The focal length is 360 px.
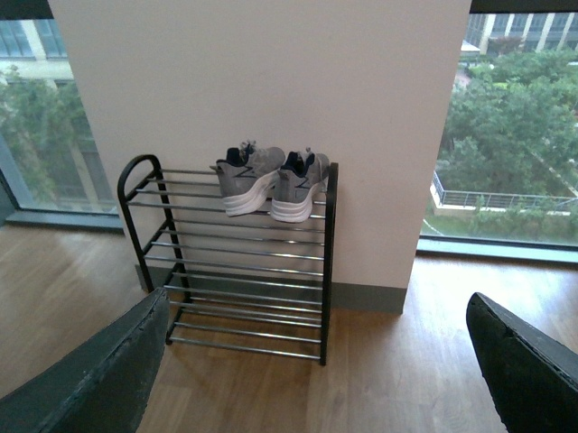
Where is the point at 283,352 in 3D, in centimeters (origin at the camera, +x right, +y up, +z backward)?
(-1.8, -37.8, -102.9)

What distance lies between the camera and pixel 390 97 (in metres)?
0.71

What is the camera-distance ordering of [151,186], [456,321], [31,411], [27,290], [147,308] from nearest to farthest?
[31,411], [147,308], [151,186], [456,321], [27,290]

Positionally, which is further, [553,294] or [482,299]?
[553,294]

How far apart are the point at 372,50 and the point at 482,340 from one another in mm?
686

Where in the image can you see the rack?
[236,262]

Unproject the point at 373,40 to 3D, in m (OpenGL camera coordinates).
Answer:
(0.156, 0.336, -0.664)

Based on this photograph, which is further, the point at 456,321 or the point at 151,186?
the point at 456,321

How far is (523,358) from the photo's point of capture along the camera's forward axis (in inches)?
3.10

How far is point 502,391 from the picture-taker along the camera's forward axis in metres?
0.09

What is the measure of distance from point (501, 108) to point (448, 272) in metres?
0.55

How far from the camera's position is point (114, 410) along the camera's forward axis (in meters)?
0.07

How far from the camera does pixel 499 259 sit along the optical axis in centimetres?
127.6

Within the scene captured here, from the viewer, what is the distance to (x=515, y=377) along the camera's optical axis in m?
0.08

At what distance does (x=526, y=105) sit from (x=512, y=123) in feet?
0.19

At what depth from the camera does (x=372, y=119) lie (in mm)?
724

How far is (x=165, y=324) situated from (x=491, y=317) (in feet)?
0.28

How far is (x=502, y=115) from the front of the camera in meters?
1.05
